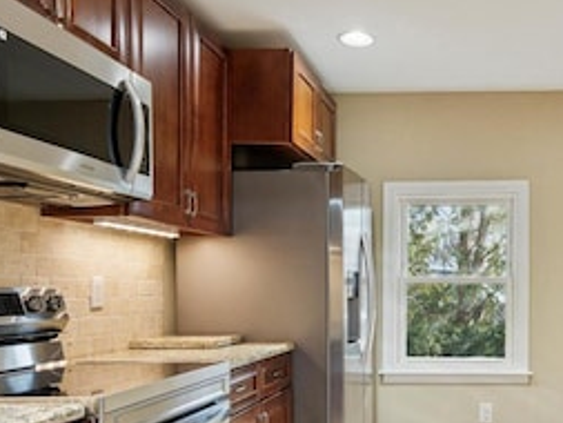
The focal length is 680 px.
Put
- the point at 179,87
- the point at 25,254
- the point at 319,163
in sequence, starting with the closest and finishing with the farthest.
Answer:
the point at 25,254 → the point at 179,87 → the point at 319,163

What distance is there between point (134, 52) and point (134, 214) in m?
0.56

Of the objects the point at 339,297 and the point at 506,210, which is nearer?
the point at 339,297

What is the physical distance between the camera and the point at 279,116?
3411mm

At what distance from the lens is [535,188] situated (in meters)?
3.96

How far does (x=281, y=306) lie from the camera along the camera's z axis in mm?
3279

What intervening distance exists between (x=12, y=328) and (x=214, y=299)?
116 centimetres

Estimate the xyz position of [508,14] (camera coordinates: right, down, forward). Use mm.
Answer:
(979, -852, 2894)

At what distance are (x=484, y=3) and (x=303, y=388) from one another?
6.18 ft

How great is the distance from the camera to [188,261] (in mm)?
3439

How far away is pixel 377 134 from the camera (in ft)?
14.0

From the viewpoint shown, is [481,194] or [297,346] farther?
[481,194]

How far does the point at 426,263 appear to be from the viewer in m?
4.17

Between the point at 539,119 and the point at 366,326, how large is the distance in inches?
65.6

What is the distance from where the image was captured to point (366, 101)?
14.1 ft

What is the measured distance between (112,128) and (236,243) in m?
1.19

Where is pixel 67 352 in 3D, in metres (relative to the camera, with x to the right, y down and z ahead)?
(-0.74, 0.53, 2.71)

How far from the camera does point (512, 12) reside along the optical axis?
113 inches

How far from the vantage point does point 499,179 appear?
4021 millimetres

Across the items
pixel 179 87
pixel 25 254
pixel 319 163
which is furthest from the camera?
pixel 319 163

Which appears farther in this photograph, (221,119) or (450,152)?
(450,152)

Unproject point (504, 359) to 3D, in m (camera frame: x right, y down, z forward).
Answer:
(1.35, 0.90, 3.94)

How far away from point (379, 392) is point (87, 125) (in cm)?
259
